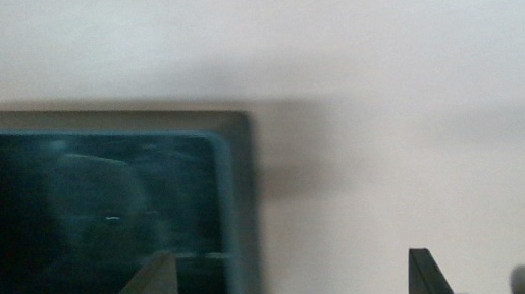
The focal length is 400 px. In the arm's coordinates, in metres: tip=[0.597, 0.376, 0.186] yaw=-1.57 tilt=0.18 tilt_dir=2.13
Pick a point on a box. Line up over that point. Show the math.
Box: at (97, 191)
Spot straight below the gripper: (336, 134)
Offset right in the picture ≈ -0.228 m
Offset up in the picture ≈ -0.057 m
Picture right, in the arm's axes = (cos(yaw), sin(yaw)) = (cos(-1.57), sin(-1.57)) = (0.001, -1.000)
Picture up, in the arm's axes = (-sin(yaw), cos(yaw)) = (1.000, 0.001)
Move = offset right × picture right + offset up × picture up = -0.228 × (0.001, -1.000) + (-0.057) × (1.000, 0.001) = (-0.057, 0.228) m
Goal = tip + move = (0.597, 0.376) + (-0.057, 0.228) = (0.540, 0.604) m
Length of the move = √((-0.057)² + 0.228²) = 0.235 m
Lined up already (within 0.02 m)? 0.235 ≥ 0.02, so no
